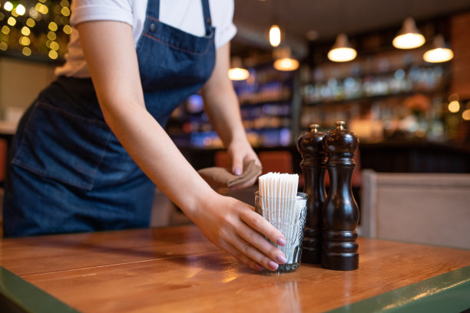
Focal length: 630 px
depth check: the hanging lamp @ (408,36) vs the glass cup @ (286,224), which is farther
The hanging lamp.

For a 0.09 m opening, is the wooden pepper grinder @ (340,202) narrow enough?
Yes.

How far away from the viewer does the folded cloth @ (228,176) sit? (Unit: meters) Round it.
1.18 m.

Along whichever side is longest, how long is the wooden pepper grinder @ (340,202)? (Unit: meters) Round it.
0.24 m.

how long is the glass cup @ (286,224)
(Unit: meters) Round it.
0.11 m.

